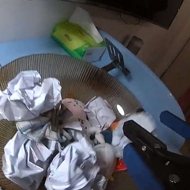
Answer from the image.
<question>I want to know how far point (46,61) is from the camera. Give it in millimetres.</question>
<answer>251 mm</answer>
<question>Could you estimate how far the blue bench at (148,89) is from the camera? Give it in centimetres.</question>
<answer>40.3 cm</answer>
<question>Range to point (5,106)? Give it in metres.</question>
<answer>0.125 m</answer>
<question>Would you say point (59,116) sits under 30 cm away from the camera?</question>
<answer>Yes</answer>
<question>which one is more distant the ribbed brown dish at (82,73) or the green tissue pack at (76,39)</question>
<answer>The green tissue pack</answer>
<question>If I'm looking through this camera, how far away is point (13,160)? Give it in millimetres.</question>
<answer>123 mm</answer>
